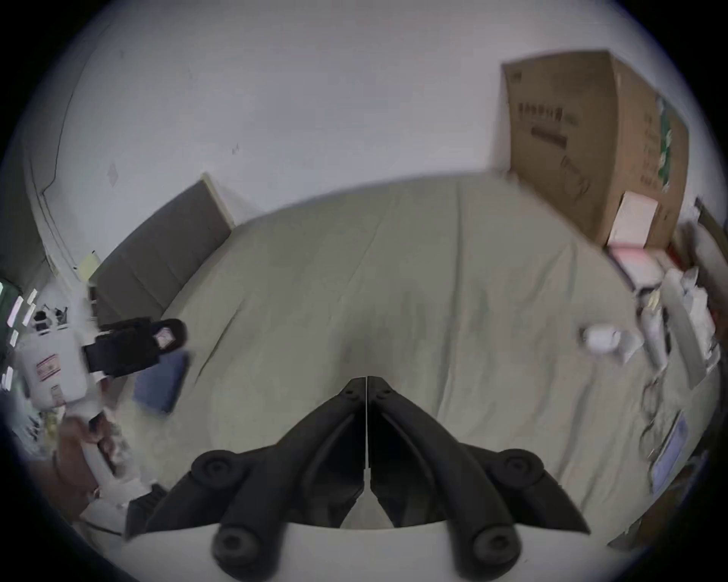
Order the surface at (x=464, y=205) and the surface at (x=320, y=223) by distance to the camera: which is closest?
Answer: The surface at (x=464, y=205)
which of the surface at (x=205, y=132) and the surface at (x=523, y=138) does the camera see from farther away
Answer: The surface at (x=205, y=132)
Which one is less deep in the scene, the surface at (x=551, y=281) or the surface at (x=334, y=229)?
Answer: The surface at (x=551, y=281)
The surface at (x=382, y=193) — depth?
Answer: Roughly 755 mm
